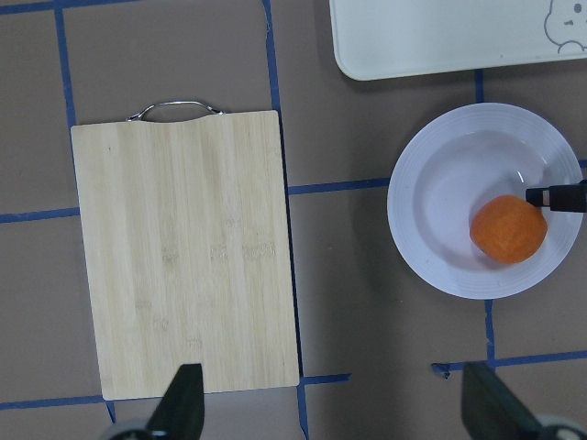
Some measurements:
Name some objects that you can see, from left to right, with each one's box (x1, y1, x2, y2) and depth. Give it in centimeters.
1. wooden cutting board: [72, 111, 299, 400]; 50.5 cm
2. white plastic tray: [330, 0, 587, 81]; 49.3 cm
3. white plate: [387, 103, 582, 299]; 49.7 cm
4. orange fruit: [470, 195, 548, 264]; 45.7 cm

